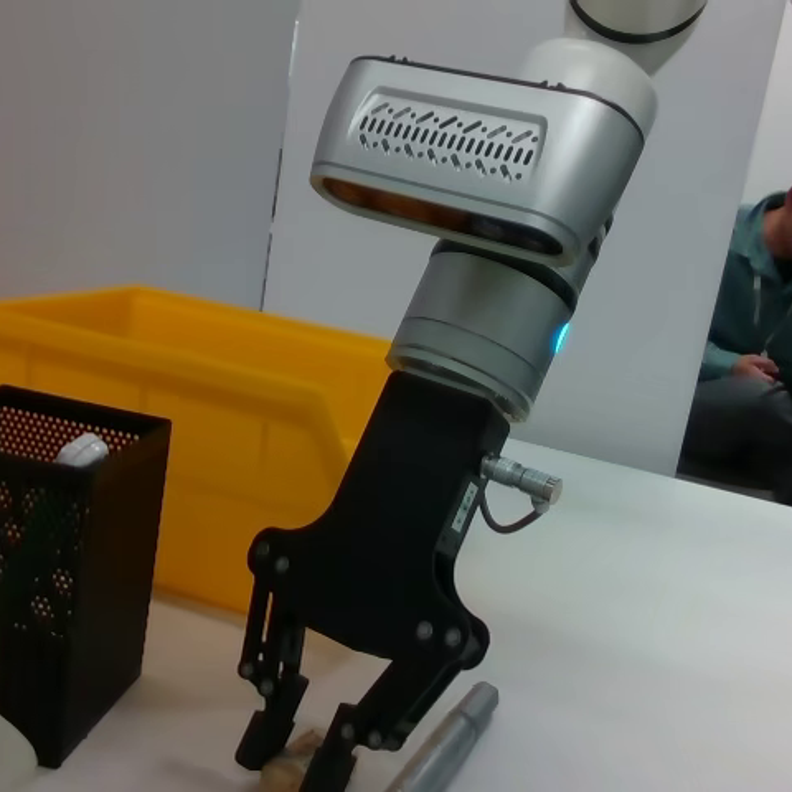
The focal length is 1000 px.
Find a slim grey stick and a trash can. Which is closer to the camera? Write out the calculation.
Slim grey stick: at (446, 749), depth ≈ 37.7 cm
Trash can: at (61, 537), depth ≈ 32.9 cm
Comparison: 32.9 < 37.7
Closer: trash can
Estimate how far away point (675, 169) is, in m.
0.84
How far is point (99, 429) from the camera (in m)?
0.40
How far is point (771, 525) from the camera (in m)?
0.75
